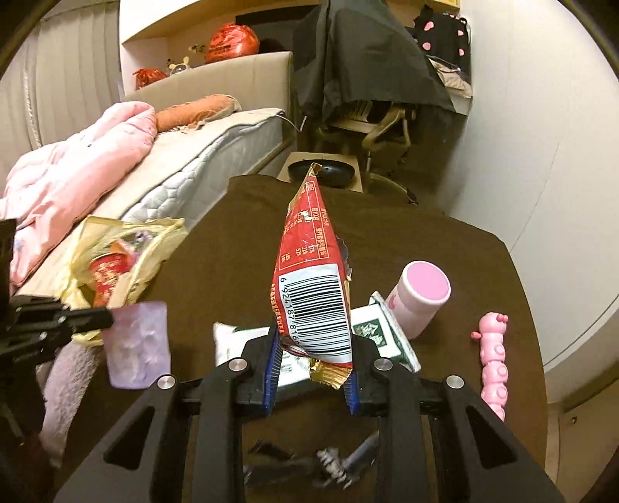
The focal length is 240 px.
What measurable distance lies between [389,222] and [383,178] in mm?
1047

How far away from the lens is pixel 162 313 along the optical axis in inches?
6.64

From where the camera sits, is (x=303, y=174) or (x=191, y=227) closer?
(x=191, y=227)

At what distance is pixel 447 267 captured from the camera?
30.0 centimetres

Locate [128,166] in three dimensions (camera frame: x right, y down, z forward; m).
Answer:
(-0.541, -0.281, 0.522)

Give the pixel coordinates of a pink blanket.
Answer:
[77, 186]

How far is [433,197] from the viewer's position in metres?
1.416

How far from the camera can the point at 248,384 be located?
7.1 cm

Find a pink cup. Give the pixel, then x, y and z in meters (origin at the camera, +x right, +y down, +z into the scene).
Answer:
[420, 302], at (0.093, 0.035, 0.184)

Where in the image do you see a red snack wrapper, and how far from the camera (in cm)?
[314, 279], 8.2 cm

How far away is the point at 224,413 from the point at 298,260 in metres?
0.057

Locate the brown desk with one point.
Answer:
(240, 248)

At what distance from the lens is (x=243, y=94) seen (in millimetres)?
1038

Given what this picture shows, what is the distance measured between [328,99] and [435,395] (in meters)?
0.985

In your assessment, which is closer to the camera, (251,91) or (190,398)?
(190,398)

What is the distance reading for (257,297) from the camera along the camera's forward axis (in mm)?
248

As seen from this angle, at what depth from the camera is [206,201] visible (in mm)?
641

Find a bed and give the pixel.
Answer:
(217, 155)

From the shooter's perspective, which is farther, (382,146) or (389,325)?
(382,146)

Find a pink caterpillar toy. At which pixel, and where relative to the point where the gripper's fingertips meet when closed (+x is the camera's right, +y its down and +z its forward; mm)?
[493,360], offset (194, 70, 51)

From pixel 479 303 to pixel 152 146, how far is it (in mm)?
1103

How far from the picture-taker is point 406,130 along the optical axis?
86.3 centimetres

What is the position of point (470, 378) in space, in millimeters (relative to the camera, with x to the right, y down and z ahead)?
(170, 125, 188)
